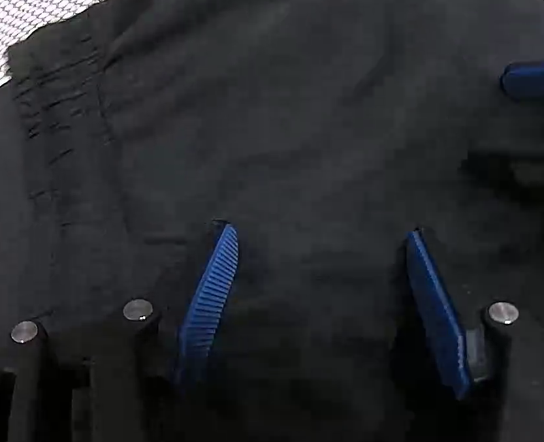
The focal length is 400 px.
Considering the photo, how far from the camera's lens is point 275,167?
0.17m

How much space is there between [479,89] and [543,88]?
0.116 ft

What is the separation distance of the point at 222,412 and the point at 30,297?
9.8cm

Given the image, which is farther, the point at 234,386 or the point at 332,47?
the point at 332,47

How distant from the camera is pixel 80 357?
0.08 m

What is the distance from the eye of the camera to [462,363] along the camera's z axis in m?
0.08

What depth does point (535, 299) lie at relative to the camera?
13.8 cm

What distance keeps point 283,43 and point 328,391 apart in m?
0.17

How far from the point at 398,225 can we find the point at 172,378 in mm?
112

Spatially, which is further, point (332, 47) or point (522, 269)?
point (332, 47)

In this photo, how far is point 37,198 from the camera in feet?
0.59

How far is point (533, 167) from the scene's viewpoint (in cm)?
15.2

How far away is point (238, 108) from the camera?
0.19 metres

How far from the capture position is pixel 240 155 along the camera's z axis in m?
0.18

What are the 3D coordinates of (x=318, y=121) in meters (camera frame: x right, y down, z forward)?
(0.021, -0.046, 0.180)

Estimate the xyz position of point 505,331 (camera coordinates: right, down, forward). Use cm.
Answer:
(5.0, 2.7, 7.7)

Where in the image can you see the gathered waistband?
(60, 93)
